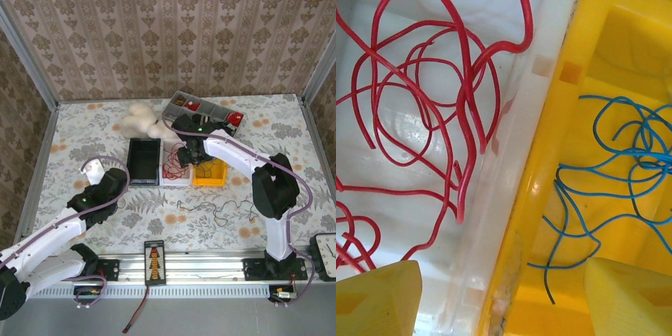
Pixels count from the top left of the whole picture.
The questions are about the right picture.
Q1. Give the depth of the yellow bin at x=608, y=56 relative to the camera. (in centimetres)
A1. 12.5 cm.

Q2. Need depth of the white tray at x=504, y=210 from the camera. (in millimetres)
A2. It's 100 mm away.

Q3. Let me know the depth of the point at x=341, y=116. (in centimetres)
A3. The camera is 16.2 cm from the point at x=341, y=116.

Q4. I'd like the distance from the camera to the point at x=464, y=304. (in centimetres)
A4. It's roughly 10.3 cm from the lens.

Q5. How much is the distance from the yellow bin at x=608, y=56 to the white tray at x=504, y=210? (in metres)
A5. Looks like 0.086 m.

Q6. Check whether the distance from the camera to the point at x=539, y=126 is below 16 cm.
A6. Yep.

